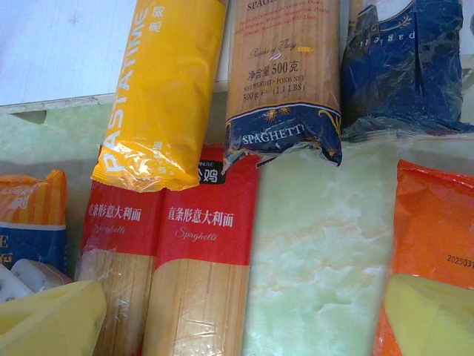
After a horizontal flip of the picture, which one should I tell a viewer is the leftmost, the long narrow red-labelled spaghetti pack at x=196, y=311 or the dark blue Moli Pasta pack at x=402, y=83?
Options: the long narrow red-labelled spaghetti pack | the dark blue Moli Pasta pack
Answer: the dark blue Moli Pasta pack
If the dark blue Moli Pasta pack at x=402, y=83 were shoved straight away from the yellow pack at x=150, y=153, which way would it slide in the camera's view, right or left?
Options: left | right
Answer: right
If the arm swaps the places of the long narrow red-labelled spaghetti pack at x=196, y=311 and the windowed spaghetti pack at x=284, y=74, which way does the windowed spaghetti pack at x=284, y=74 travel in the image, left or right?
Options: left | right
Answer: left
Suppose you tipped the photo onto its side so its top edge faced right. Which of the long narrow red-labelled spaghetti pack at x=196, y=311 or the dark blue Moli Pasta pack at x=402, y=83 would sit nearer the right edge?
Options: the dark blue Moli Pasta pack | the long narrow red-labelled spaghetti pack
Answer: the dark blue Moli Pasta pack
